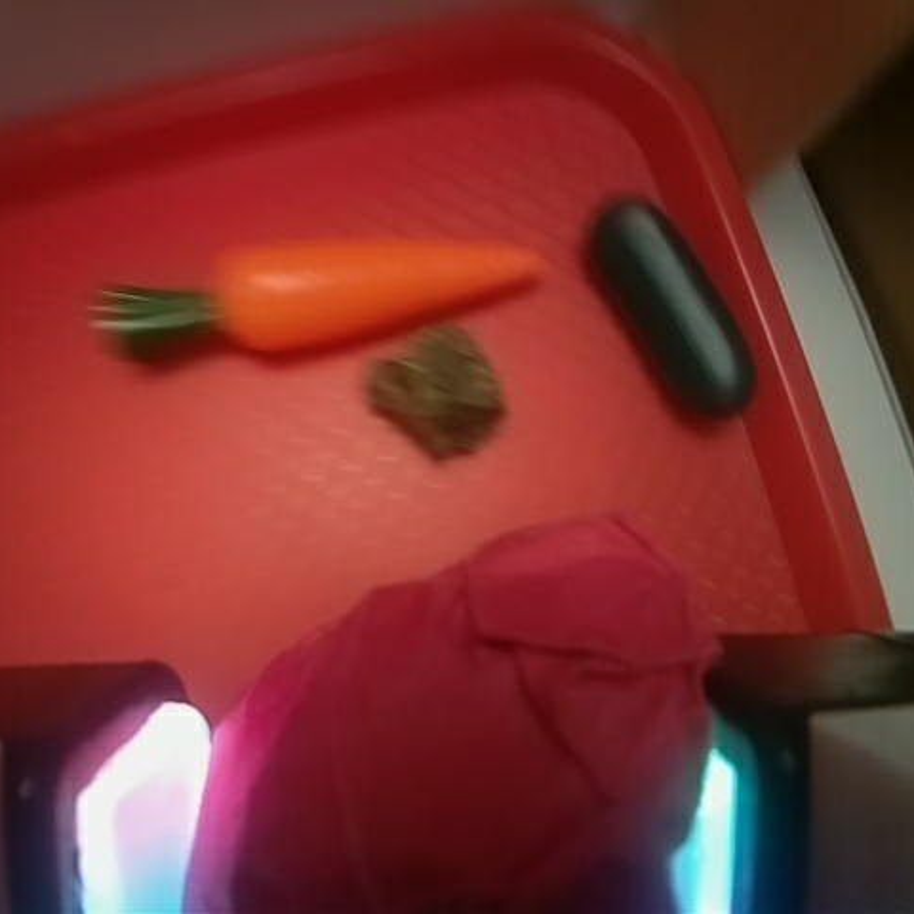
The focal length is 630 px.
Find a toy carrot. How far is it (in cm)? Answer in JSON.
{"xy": [299, 296], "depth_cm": 17.8}
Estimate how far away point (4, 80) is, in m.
0.183
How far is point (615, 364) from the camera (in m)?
0.199
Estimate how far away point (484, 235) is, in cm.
20.3
